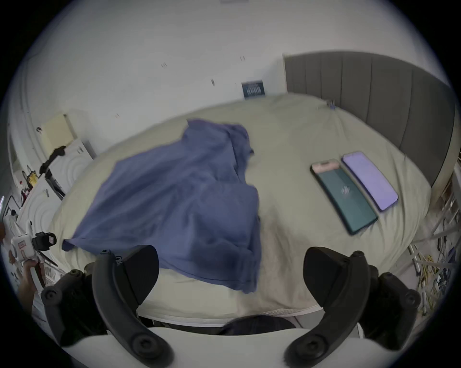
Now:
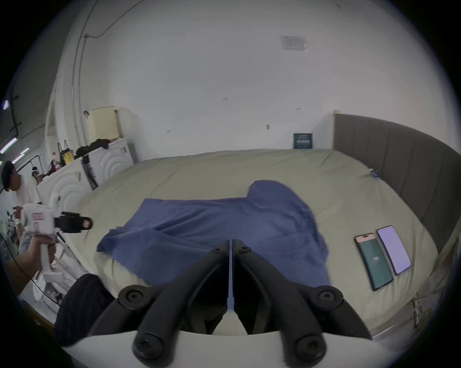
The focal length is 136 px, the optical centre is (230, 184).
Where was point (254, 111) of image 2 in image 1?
[195, 70]
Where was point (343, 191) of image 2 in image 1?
[291, 122]
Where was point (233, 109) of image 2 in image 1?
[173, 74]
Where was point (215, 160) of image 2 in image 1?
[160, 127]
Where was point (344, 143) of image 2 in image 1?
[297, 83]
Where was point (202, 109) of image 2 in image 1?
[142, 83]
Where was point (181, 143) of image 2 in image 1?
[131, 123]
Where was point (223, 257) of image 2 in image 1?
on the gripper
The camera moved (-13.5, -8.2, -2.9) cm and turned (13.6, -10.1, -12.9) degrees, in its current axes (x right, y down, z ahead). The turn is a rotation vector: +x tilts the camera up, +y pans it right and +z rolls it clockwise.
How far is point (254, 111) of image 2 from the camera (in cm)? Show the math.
In image 1: (195, 70)
Lens distortion: too large to triangulate
Estimated depth ≈ 103.6 cm
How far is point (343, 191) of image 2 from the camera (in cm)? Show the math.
In image 1: (291, 122)
Lens distortion: too large to triangulate
Estimated depth ≈ 40.5 cm
